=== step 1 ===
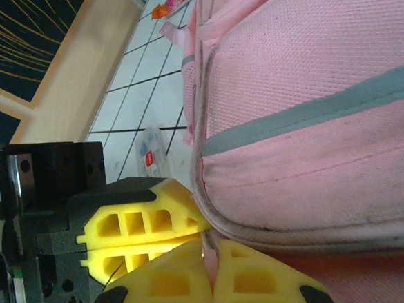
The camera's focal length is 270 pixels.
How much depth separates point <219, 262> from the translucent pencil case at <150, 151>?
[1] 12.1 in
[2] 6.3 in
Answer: 1
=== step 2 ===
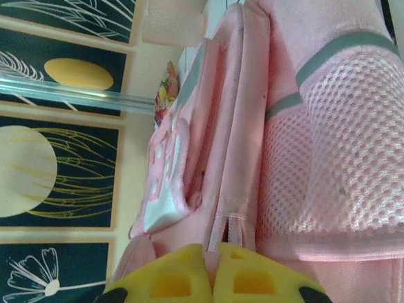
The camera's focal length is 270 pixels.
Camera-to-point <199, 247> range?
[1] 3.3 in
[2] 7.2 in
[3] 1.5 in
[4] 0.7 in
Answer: 1
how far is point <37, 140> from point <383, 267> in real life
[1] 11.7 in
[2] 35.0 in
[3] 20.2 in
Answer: 2
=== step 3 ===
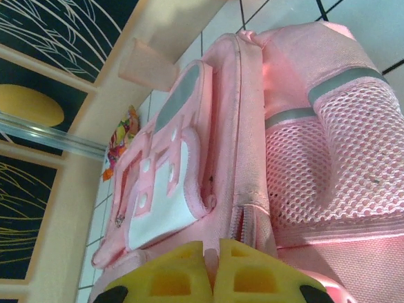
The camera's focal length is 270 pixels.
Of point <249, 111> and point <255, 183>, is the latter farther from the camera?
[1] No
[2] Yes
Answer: 1
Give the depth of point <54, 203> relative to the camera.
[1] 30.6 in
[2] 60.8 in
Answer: 1
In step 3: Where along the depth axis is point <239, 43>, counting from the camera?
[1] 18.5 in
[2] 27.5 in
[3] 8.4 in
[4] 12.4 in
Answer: 3
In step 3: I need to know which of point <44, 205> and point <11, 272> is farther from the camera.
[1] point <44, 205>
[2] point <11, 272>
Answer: 1
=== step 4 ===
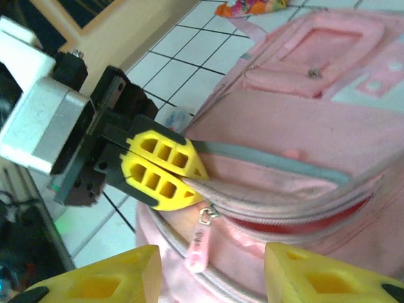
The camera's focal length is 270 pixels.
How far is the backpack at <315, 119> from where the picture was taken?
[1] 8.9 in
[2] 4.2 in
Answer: 1
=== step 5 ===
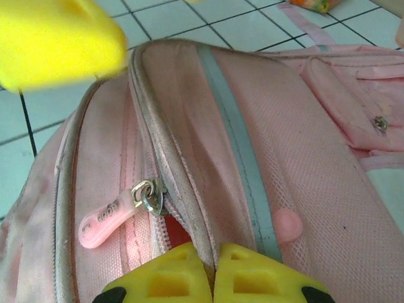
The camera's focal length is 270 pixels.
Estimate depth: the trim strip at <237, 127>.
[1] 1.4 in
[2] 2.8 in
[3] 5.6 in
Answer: 3
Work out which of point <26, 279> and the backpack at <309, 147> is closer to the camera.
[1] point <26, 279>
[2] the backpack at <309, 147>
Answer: 1
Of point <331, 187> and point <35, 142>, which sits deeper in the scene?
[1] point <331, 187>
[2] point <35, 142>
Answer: 2
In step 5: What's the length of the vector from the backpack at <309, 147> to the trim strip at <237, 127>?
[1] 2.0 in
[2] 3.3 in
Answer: 1
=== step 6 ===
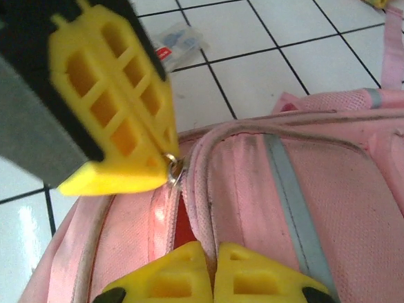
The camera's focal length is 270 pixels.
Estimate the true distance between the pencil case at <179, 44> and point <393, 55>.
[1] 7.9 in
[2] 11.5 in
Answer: 2
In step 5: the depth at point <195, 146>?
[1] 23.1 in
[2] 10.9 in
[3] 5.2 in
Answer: 3
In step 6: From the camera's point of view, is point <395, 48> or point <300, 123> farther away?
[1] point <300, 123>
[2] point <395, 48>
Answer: 2
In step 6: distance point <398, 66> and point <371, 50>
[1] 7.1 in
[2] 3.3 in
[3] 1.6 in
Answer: 3
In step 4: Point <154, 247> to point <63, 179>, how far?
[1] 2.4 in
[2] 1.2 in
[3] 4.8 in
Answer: 3
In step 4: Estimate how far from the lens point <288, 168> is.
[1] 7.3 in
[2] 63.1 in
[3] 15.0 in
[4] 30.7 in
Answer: 1
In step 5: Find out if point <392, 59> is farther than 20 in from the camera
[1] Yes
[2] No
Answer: 2
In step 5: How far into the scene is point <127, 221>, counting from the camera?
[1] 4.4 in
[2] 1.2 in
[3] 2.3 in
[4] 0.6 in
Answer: 1
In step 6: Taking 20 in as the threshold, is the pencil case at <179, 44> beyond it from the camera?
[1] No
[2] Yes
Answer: 1
